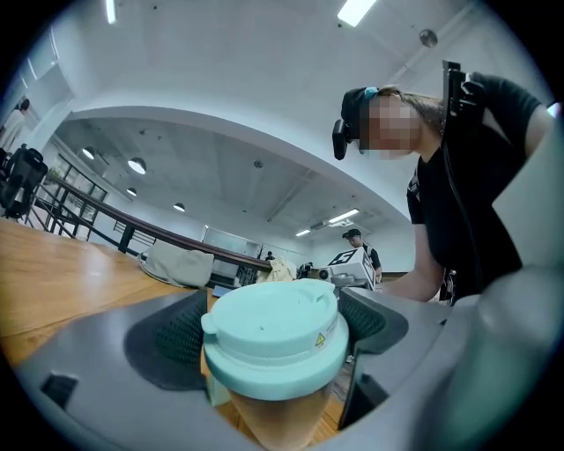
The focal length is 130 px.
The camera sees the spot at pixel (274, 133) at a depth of 1.21 meters.
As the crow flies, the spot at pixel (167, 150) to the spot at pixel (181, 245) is 4.41 meters.
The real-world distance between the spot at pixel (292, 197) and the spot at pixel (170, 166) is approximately 4.55 meters.
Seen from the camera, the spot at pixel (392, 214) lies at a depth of 1.87 meters.
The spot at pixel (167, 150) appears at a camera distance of 3.05 meters.
